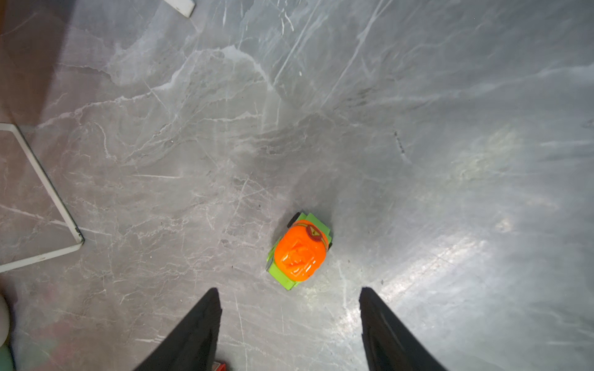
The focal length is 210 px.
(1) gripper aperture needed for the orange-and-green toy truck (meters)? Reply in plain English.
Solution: The orange-and-green toy truck: about 0.027 metres.
